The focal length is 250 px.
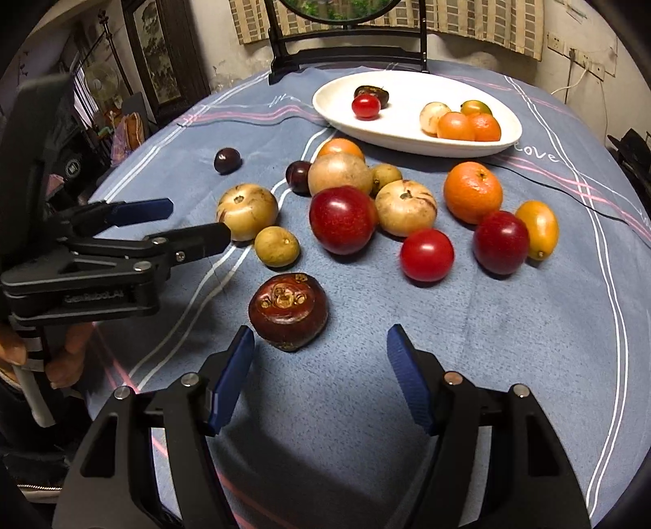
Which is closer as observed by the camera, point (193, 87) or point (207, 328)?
point (207, 328)

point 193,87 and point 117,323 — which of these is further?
point 193,87

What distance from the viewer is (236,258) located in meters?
0.168

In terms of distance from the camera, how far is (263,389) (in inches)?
4.47

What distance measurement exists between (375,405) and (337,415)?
1.8 cm

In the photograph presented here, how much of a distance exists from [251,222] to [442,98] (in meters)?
0.327

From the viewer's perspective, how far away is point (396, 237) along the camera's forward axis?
0.519 ft

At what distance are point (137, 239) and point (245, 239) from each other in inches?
5.64

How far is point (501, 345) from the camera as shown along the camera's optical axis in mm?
107

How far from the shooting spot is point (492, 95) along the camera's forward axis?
0.292 meters

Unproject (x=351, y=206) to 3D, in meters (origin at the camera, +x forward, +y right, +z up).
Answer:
(0.130, 0.016, 0.031)

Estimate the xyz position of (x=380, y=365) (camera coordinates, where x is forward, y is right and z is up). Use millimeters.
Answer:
(114, 29, -49)

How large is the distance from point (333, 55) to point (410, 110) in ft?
1.103

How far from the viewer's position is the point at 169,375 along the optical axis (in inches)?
4.61

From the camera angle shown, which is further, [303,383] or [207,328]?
[207,328]

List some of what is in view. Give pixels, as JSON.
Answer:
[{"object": "brown water chestnut", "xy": [289, 311]}]

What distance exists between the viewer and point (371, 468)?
0.273ft

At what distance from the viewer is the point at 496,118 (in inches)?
8.63
